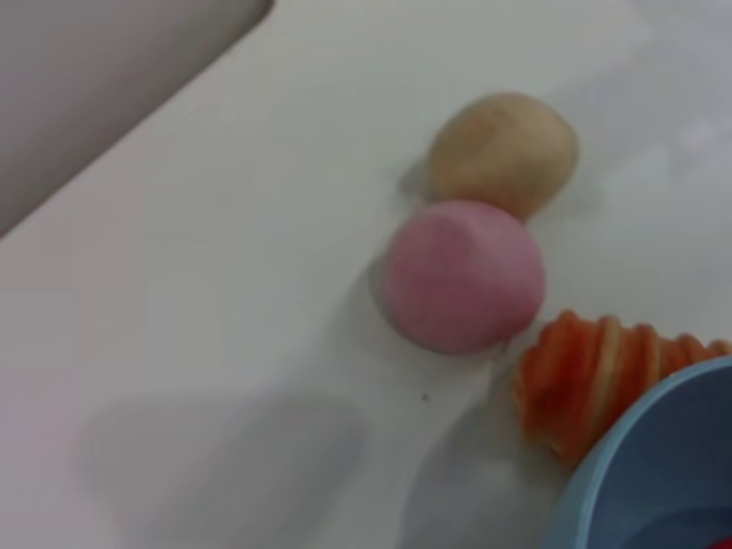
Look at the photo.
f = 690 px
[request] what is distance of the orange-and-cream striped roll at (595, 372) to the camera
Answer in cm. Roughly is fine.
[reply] 24 cm.
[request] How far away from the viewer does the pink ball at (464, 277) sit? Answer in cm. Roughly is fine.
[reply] 25 cm.
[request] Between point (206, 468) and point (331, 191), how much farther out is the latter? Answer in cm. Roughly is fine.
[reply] 7 cm.
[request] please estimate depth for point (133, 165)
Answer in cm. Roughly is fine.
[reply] 33 cm.
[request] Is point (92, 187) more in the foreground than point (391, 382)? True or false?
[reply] False.
